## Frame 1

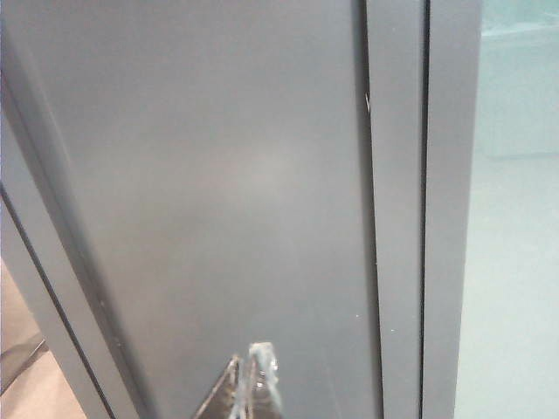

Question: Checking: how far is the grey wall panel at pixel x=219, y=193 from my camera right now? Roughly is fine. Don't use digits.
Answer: twenty-seven centimetres

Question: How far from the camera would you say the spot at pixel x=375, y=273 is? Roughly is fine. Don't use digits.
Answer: twenty-nine centimetres

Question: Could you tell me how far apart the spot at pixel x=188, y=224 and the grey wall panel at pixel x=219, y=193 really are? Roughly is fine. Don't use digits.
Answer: three centimetres

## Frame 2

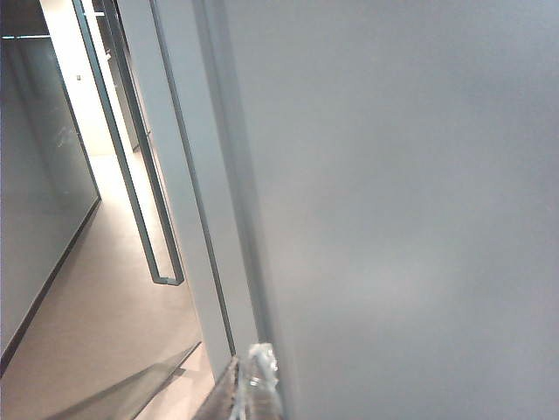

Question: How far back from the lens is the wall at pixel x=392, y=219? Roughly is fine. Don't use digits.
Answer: twenty-four centimetres

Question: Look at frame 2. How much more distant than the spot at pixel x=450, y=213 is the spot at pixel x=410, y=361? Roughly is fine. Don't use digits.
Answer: four centimetres

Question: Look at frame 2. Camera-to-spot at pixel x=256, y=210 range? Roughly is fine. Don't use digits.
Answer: twenty-seven centimetres

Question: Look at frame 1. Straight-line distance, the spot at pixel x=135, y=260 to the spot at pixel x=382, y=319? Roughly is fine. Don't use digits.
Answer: nineteen centimetres

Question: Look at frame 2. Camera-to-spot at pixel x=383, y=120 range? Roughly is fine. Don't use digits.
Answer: twenty-two centimetres

